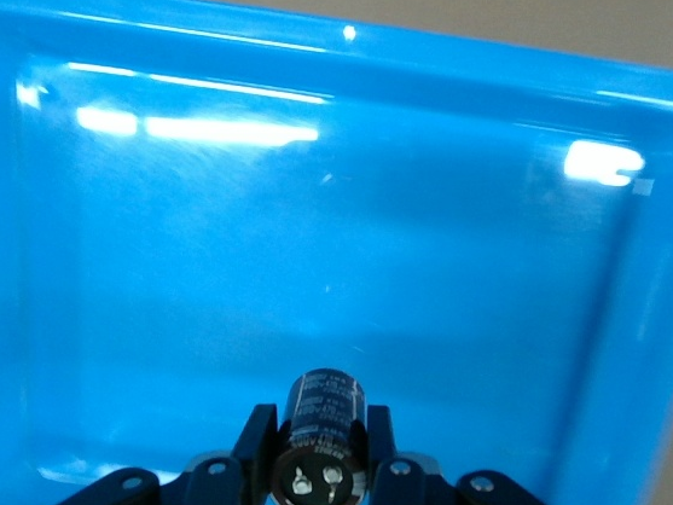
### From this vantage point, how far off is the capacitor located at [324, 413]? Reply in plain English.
Estimated at 140 mm.

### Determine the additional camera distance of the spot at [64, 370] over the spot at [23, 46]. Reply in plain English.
Approximately 37 mm.

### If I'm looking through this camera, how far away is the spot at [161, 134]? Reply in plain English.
It's about 213 mm away.

